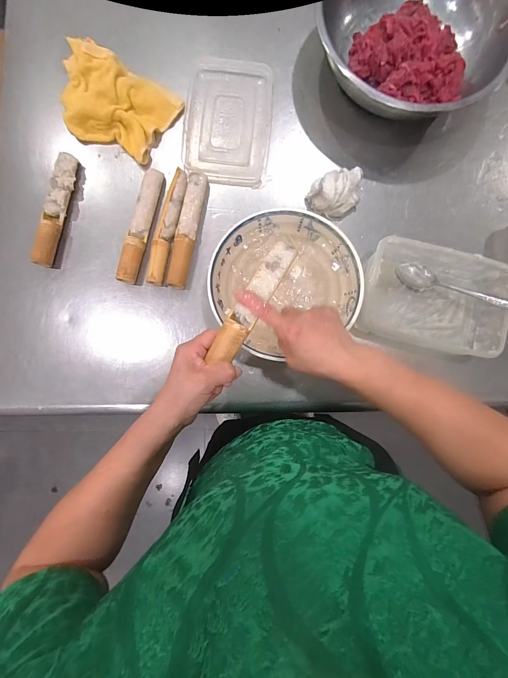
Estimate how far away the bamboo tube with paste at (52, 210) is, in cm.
50.7
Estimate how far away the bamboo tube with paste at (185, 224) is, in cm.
50.9
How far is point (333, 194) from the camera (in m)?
0.504
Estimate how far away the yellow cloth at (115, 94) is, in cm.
52.8
